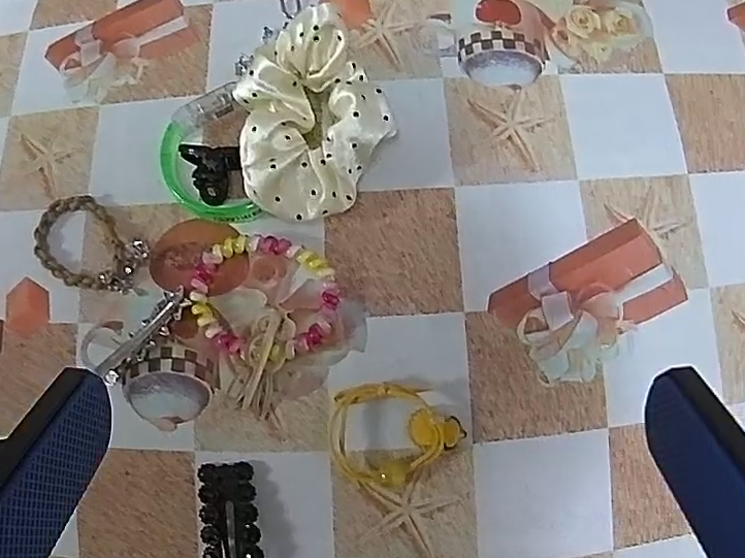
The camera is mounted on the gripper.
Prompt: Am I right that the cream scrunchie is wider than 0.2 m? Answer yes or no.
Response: No.

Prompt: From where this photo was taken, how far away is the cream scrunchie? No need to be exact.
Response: Around 0.30 m.

